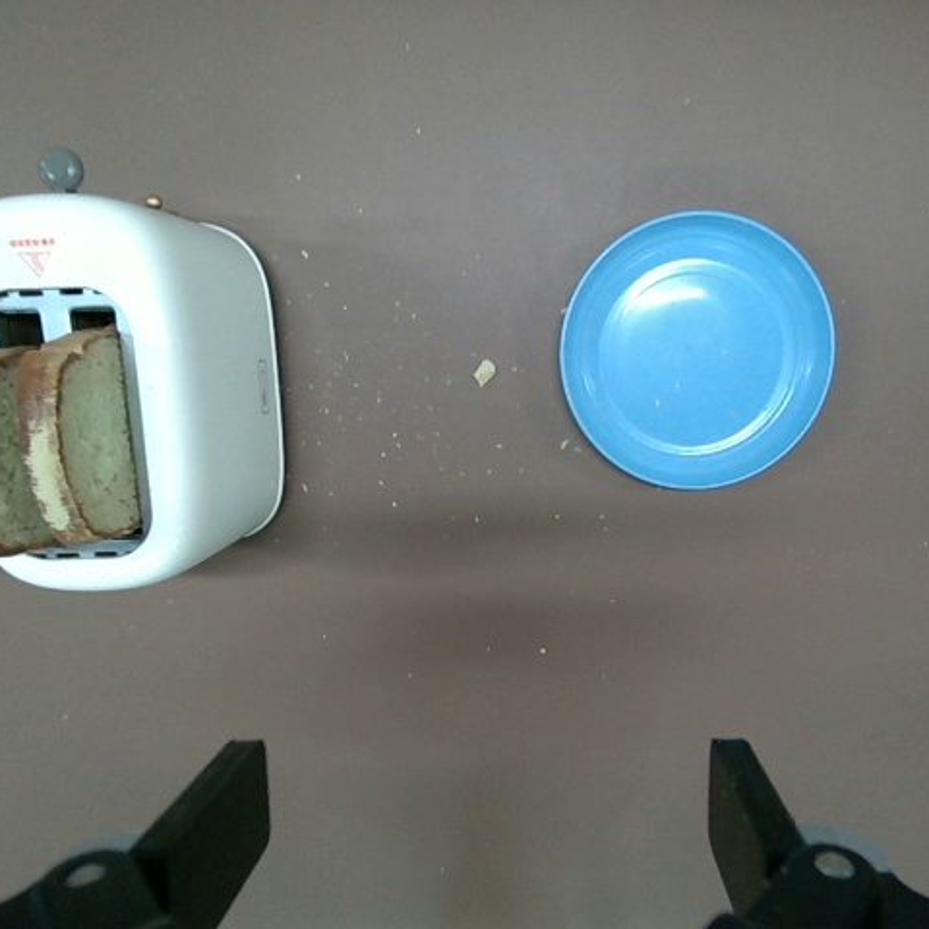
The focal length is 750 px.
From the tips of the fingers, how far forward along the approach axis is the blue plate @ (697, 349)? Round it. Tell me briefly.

Approx. 16 inches.

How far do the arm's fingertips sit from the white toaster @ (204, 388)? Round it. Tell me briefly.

Close to 14 inches.

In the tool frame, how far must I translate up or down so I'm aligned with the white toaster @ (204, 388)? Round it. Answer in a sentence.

It's 3 inches up.

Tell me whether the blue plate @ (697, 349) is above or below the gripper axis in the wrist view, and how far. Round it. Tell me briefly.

Just 5 inches up.

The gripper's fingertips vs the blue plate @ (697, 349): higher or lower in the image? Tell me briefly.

In the image, the gripper's fingertips appear lower than the blue plate @ (697, 349).

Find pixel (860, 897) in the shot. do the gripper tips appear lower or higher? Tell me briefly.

In the shot, the gripper tips appear higher than pixel (860, 897).

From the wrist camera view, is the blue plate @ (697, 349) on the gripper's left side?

No.

